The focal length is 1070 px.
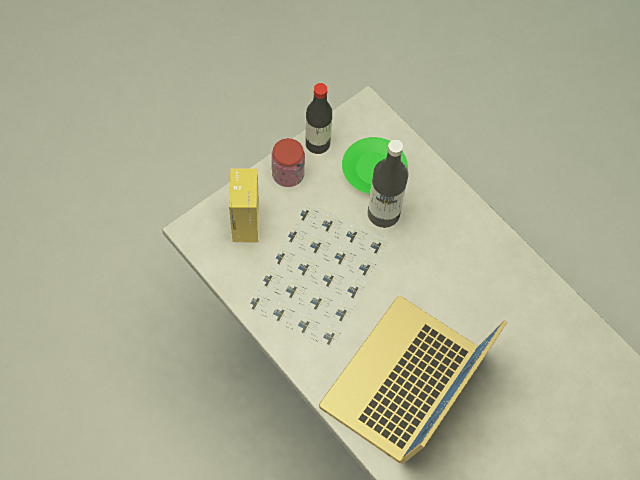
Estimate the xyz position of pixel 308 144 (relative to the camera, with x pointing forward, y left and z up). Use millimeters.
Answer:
(2518, 27, 224)

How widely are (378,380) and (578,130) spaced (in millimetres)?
1499

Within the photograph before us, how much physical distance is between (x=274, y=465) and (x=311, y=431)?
0.458 feet

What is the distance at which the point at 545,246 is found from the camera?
128.08 inches

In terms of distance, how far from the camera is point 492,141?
134.26 inches

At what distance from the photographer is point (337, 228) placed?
2.45 metres

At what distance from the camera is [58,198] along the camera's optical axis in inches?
129.00

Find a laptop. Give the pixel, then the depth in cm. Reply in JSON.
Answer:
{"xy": [404, 379], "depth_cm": 228.6}

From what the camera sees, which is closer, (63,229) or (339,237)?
(339,237)

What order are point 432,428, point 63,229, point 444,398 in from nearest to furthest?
point 432,428
point 444,398
point 63,229

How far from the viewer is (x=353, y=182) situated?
2.49 meters

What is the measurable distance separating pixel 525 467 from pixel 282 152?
863 millimetres

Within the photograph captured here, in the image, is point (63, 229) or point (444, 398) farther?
point (63, 229)

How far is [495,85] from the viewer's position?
3.50 meters

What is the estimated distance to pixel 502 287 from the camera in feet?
7.88

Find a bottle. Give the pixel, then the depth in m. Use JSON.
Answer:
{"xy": [388, 188], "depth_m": 2.290}

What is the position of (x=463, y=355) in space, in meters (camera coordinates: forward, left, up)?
(2.314, -0.310, -0.249)

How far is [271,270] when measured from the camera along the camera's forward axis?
7.881 ft

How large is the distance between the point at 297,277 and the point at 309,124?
0.35 m
